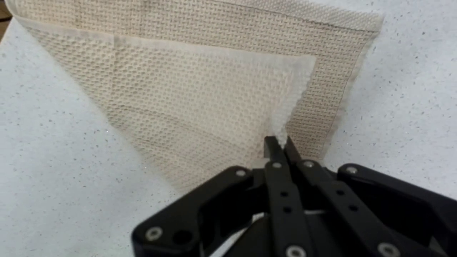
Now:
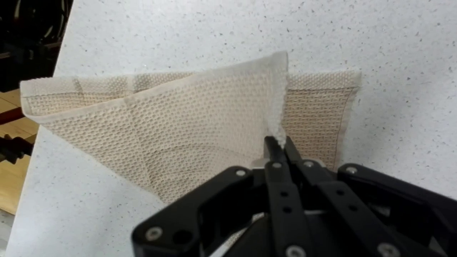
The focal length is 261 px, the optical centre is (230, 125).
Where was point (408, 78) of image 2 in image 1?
[423, 33]
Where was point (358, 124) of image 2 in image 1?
[368, 74]
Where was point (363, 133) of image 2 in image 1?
[370, 83]
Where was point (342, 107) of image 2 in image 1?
[358, 52]
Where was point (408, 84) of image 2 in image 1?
[421, 39]
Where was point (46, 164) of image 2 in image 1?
[13, 66]
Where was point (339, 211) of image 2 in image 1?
on the gripper
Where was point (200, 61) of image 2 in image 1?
out of view
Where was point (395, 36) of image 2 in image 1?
out of view
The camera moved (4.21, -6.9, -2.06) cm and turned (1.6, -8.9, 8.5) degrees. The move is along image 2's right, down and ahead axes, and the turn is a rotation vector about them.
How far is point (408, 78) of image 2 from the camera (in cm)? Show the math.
Match in image 1: (423, 33)
Lens distortion: small
Without the rotation = (423, 33) rotated by (-1.6, 8.9, -8.5) degrees = (473, -5)
Disparity in y = -5 - 78 = -83 px
Pixels from centre = -5 - 125 = -130 px
Depth = (focal length * move down - pixels from centre * move ahead) / disparity = (261 * (-6.9) - (-130) * (-2.06)) / (-83) = (-1800.9 - 267.8) / (-83) = -2068.7 / (-83) = 24.9 cm
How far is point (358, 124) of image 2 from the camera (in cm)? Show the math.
Match in image 1: (368, 74)
Lens distortion: small
Without the rotation = (368, 74) rotated by (-1.6, 8.9, -8.5) degrees = (414, 52)
Disparity in y = 52 - 124 = -72 px
Pixels from centre = 52 - 125 = -73 px
Depth = (focal length * move down - pixels from centre * move ahead) / disparity = (261 * (-6.9) - (-73) * (-2.06)) / (-72) = (-1800.9 - 150.38) / (-72) = -1951.28 / (-72) = 27.1 cm
